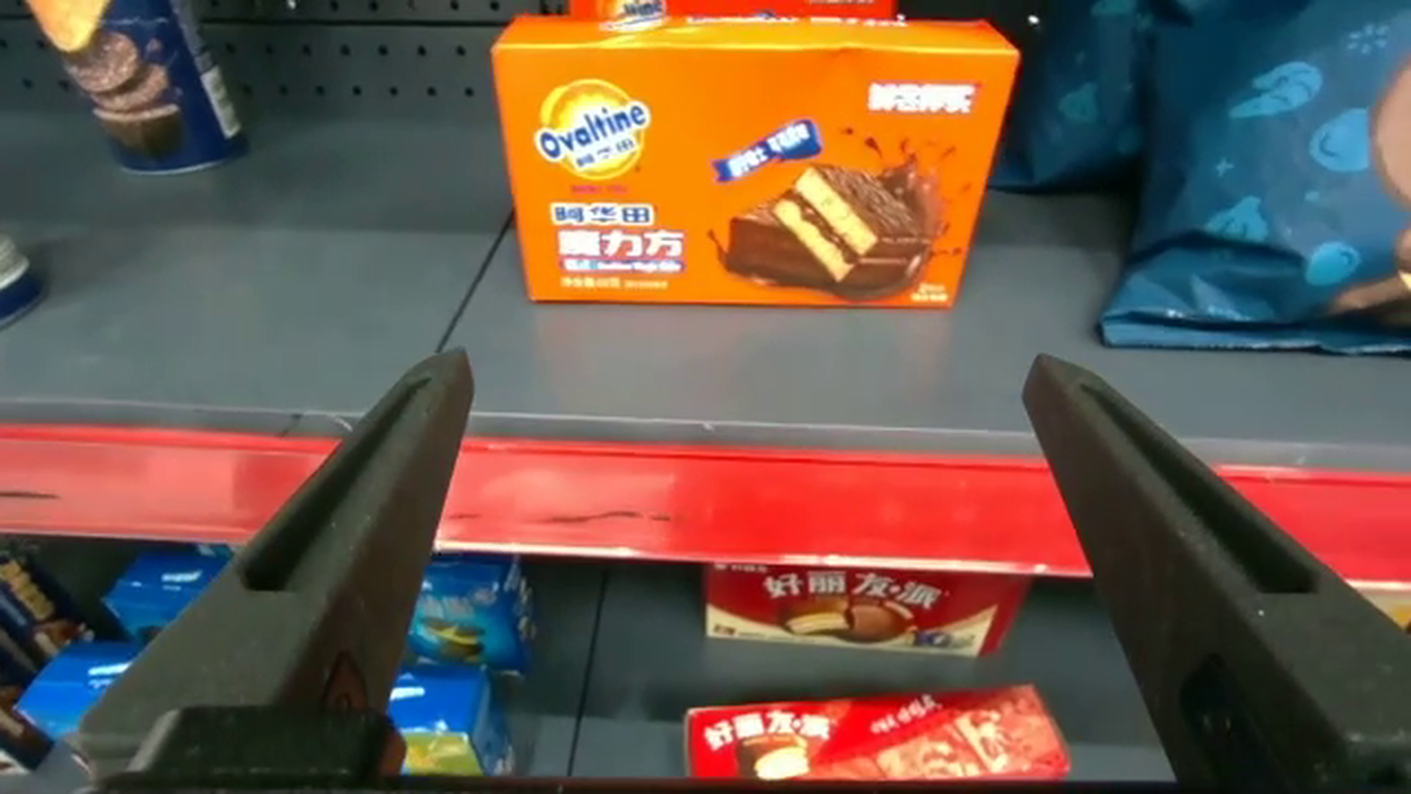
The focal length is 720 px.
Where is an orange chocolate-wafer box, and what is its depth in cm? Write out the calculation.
Pixel: (750, 162)
Opposite edges: (508, 156), (989, 164)
Size in pixels = √((989 - 508)² + (164 - 156)²) = 481 px
Physical size ≈ 18.3 cm
Depth = focal length × physical size / size in pixels = 720 × 18.3 / 481 = 27.4 cm
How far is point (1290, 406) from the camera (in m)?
0.259
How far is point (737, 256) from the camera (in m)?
0.298
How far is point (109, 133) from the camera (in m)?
0.383
